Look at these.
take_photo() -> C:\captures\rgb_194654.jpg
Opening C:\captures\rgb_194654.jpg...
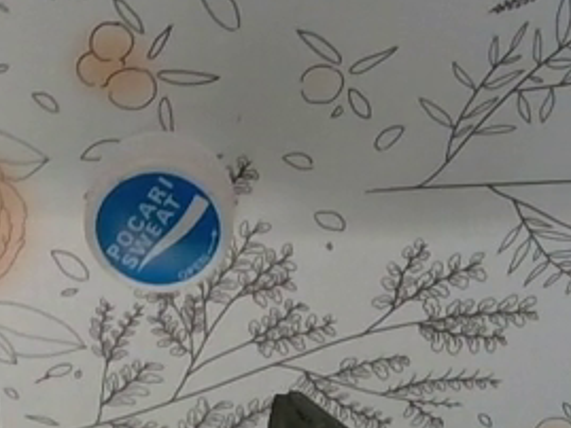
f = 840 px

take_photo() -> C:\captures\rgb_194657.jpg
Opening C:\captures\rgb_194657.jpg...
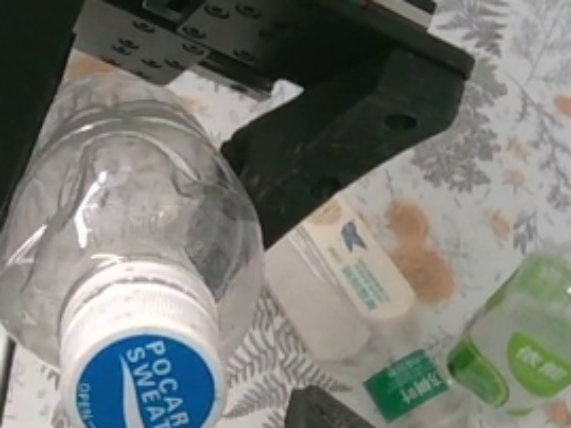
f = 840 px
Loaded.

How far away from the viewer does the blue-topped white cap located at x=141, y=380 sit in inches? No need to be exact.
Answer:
It's about 5 inches away.
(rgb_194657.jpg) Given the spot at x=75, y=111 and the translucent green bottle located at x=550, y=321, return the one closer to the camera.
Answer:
The spot at x=75, y=111.
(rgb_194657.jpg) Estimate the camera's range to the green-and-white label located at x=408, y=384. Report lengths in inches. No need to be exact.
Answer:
Depth: 19 inches.
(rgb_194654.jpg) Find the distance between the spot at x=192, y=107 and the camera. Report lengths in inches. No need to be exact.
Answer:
Around 7 inches.
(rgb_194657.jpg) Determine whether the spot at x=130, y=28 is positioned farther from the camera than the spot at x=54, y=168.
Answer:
yep
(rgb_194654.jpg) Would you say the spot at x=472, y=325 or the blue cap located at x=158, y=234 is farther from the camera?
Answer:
The spot at x=472, y=325, I'd say.
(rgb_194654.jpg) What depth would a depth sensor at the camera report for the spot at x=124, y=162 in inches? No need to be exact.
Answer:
The spot at x=124, y=162 sits about 6 inches away.
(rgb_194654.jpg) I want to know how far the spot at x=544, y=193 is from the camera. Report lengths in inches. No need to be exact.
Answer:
Roughly 7 inches from the viewpoint.
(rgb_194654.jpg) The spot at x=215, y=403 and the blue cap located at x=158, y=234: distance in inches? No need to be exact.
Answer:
approx 2 inches
